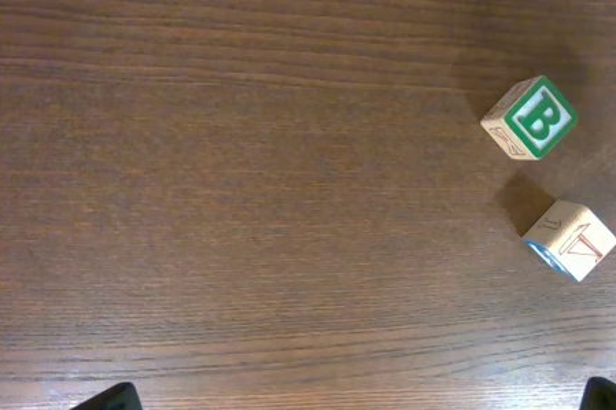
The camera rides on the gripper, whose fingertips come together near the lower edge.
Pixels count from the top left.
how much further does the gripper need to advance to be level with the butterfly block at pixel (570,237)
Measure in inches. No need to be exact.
Around 6 in
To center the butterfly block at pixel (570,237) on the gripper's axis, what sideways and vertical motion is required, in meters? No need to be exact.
Right 0.11 m; down 0.03 m
